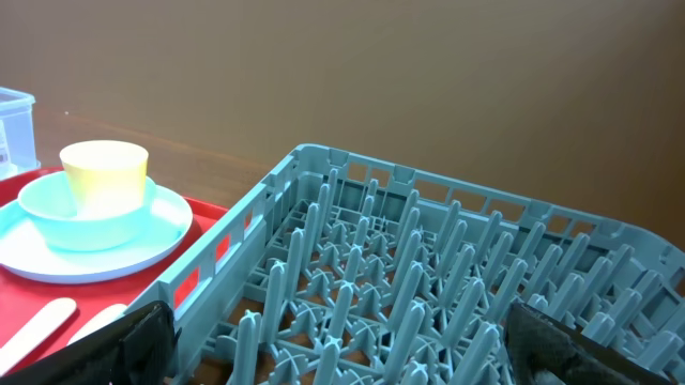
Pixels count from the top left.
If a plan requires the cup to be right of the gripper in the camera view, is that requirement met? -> no
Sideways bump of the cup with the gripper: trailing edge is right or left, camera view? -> right
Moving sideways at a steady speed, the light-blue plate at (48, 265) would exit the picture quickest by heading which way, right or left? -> left
